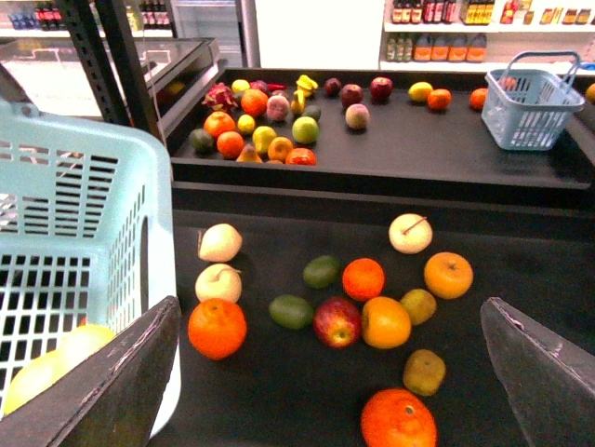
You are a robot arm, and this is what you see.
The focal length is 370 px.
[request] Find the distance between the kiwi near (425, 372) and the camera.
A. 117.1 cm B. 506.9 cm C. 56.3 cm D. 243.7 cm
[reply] C
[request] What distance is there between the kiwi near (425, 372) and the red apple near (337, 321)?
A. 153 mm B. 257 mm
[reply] A
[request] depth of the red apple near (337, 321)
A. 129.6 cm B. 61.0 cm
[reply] B
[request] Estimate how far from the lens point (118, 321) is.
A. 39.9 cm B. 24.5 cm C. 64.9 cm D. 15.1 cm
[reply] A
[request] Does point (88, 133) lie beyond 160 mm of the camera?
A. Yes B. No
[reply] A
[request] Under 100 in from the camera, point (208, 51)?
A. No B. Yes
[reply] B
